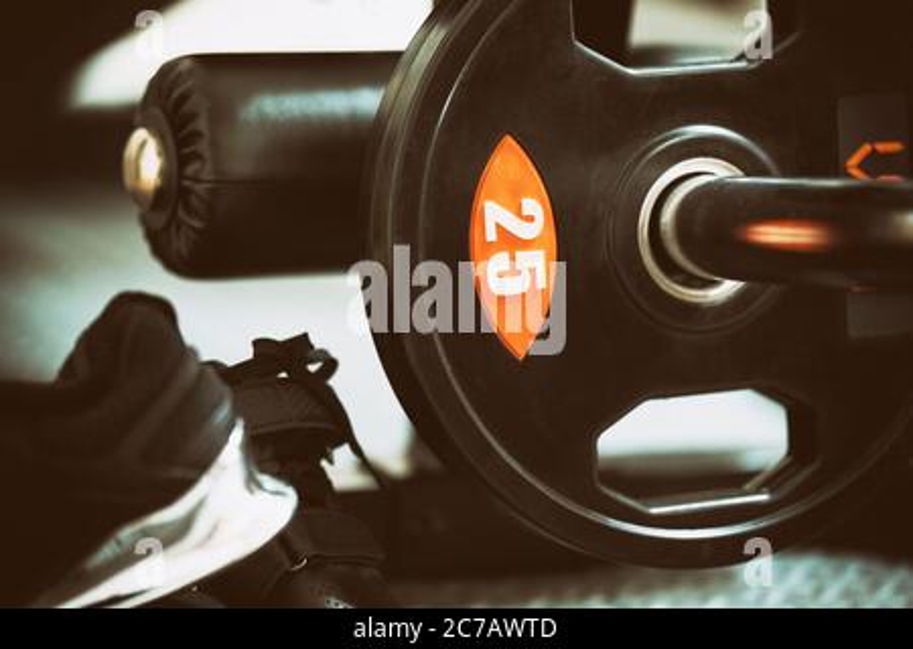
The camera's distance to the orange 25 label comes out to 0.937 metres.
Seen from the camera, the black sneaker located at (299, 461) lies at a depth of 0.990 metres.
Measured point to point, the metal bolt end located at (145, 167) and the black sneaker located at (299, 461) are 0.154 metres apart.
Pixel (727, 254) lies at a distance from the orange 25 label located at (514, 246) of about 0.093 metres.
The actual distance between pixel (481, 339) and pixel (319, 17) is close to 0.302 metres.
The metal bolt end lies at roughly 0.997 metres from the camera.
